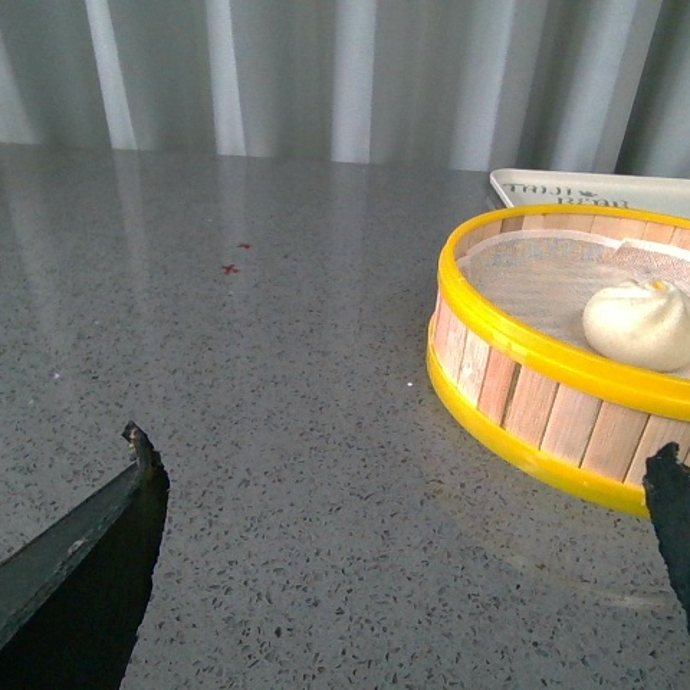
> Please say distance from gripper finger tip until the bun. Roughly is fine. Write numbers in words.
twenty-two centimetres
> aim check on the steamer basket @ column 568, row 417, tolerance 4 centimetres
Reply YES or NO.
NO
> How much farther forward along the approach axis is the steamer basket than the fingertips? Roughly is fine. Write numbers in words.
twelve centimetres
